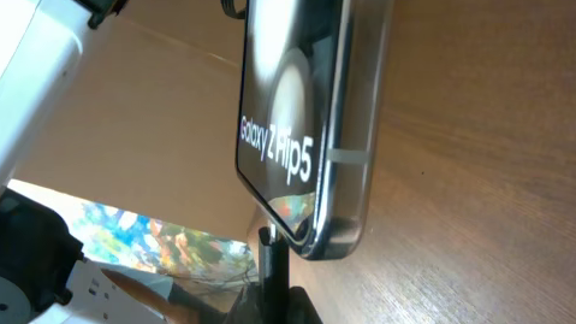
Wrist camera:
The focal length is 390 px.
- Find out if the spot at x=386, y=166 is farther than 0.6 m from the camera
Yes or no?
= no
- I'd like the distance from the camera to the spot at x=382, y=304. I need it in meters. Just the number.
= 0.439
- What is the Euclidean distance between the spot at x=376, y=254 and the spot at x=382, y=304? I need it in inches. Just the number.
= 2.3
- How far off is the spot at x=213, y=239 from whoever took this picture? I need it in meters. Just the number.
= 2.489
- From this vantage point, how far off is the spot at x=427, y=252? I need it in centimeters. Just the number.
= 40.1
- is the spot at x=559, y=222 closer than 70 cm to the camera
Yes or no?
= yes
